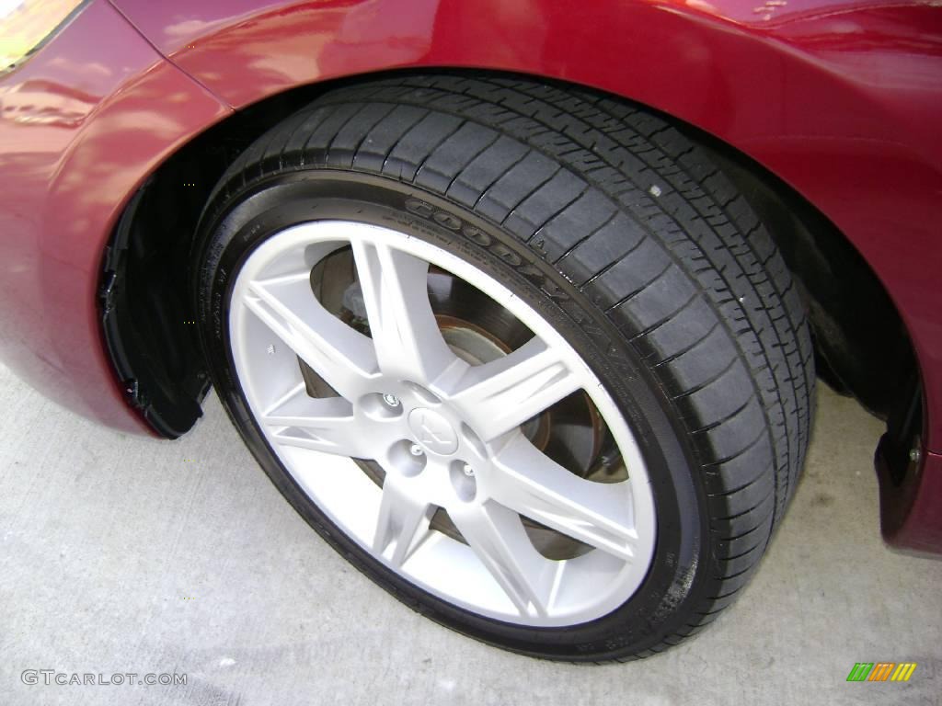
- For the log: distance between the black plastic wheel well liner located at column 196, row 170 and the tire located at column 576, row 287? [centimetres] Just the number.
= 46.3
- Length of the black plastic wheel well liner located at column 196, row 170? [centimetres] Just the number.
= 75.7
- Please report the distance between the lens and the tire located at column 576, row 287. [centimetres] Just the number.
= 101.3
